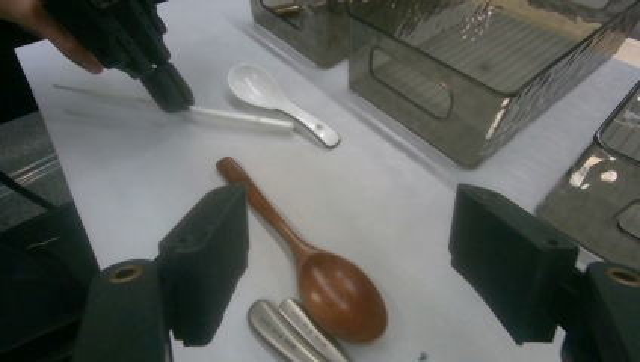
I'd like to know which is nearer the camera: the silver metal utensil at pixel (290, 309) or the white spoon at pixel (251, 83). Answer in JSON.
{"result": "silver metal utensil"}
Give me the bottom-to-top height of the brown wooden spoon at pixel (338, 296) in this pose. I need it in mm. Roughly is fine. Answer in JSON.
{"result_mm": 27}
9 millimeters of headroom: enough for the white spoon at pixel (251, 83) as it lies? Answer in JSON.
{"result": false}
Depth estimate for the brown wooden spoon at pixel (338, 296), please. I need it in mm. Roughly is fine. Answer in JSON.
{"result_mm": 183}
